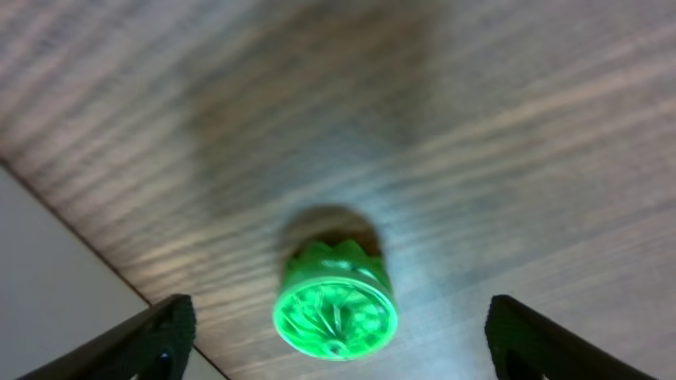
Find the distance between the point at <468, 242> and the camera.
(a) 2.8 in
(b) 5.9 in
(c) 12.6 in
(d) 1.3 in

(b) 5.9 in

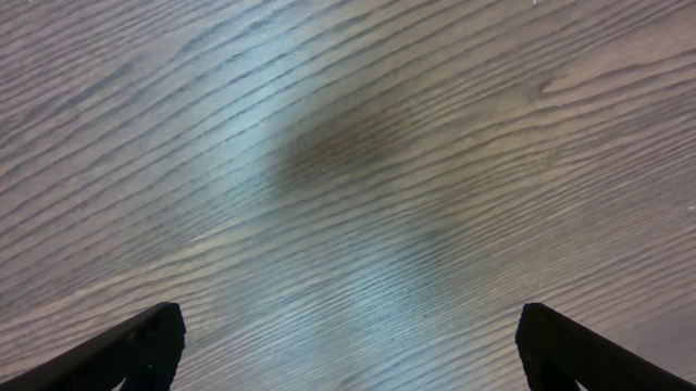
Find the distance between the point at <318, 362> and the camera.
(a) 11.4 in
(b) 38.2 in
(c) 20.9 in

(a) 11.4 in

